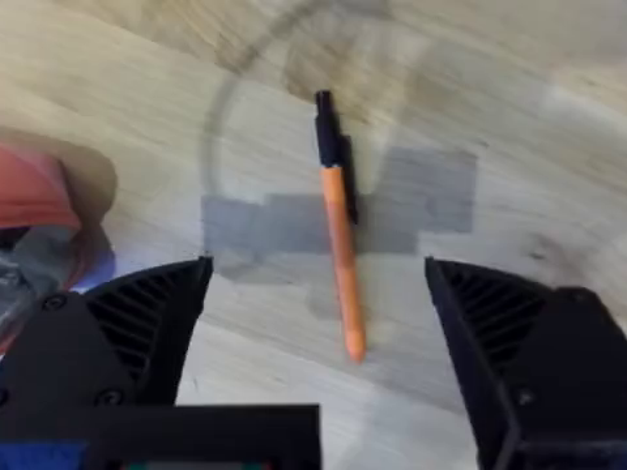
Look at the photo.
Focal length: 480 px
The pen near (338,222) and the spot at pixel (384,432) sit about 0.144 m from each other.
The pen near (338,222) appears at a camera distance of 0.233 m.
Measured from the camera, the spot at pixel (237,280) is 0.262 m away.
